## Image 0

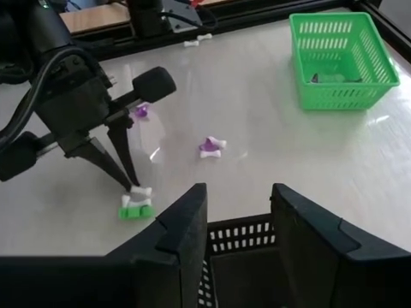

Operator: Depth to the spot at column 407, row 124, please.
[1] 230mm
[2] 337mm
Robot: [2] 337mm
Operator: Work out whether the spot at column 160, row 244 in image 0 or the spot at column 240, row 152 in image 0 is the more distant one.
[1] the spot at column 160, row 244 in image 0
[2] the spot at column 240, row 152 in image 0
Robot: [2] the spot at column 240, row 152 in image 0
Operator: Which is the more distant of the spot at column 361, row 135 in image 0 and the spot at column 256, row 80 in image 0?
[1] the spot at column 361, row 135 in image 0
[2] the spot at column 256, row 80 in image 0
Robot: [2] the spot at column 256, row 80 in image 0
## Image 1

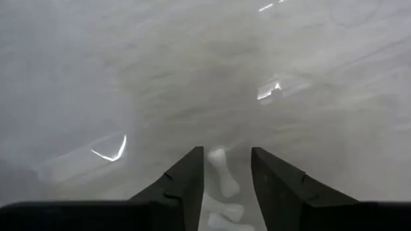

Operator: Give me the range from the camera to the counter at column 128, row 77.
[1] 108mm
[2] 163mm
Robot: [1] 108mm
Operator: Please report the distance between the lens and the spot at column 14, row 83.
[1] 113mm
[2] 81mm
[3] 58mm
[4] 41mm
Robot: [1] 113mm
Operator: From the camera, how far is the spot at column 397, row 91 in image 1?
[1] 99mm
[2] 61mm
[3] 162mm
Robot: [1] 99mm
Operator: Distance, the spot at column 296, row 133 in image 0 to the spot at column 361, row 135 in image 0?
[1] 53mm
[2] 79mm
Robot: [2] 79mm
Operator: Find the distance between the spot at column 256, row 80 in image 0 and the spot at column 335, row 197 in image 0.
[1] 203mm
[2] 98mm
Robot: [1] 203mm
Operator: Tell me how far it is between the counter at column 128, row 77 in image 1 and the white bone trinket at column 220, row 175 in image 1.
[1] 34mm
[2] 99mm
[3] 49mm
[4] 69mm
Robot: [4] 69mm
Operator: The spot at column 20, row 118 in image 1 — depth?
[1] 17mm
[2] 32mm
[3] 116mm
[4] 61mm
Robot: [3] 116mm
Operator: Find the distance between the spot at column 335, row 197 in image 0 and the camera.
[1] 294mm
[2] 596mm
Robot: [1] 294mm
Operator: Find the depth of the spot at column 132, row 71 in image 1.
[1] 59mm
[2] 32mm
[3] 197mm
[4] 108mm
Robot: [4] 108mm
